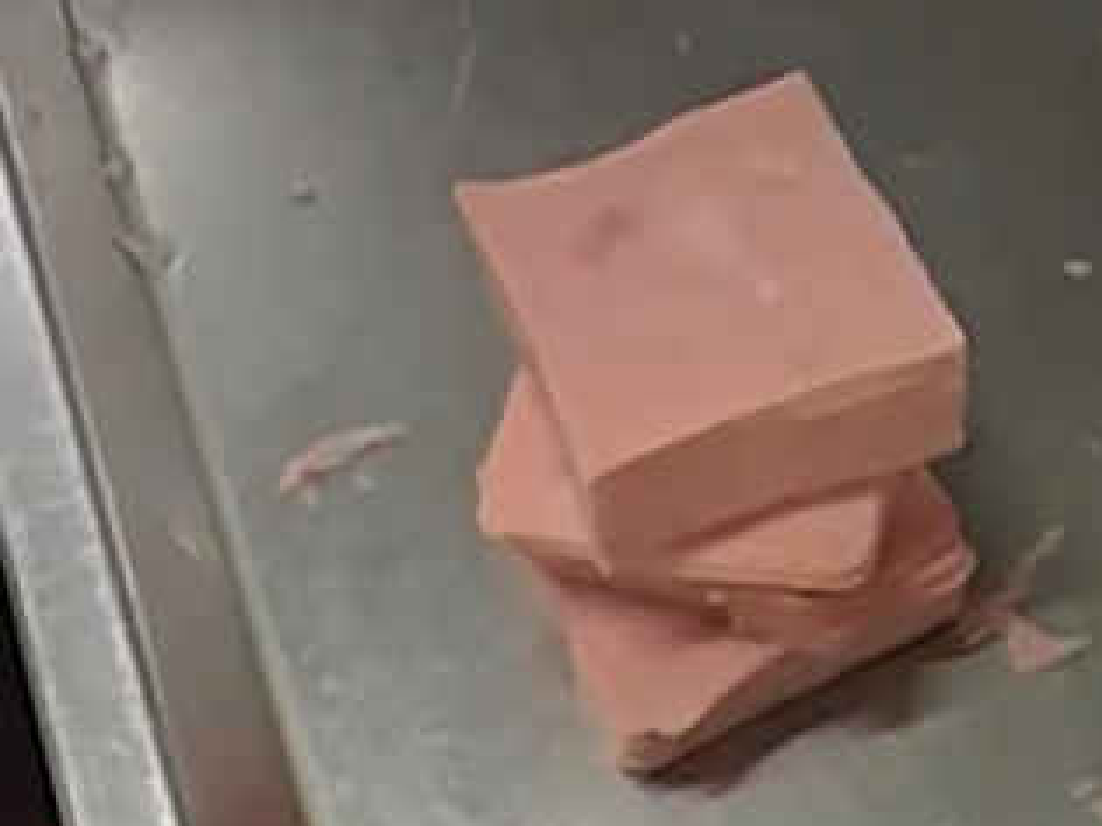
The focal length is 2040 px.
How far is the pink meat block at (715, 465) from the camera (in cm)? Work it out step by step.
Endpoints: (579, 162), (839, 677)
Physical size: about 12.9 cm
Size in the image = sqrt((839 - 579)^2 + (677 - 162)^2) = 577 px
Depth = focal length * physical size / size in the image = 2040 * 12.9 / 577 = 45.6 cm
